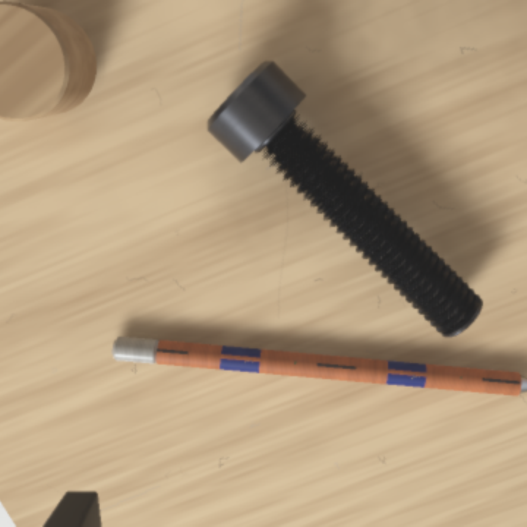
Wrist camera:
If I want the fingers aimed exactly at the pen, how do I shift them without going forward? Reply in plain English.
Shift 0.0 in right and 0.5 in up.
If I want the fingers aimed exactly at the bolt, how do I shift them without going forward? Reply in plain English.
Shift 0.2 in right and 2.6 in up.
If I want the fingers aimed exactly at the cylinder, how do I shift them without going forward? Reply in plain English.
Shift 2.8 in left and 3.9 in up.
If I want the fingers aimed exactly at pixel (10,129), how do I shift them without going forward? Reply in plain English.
Shift 3.4 in left and 3.2 in up.
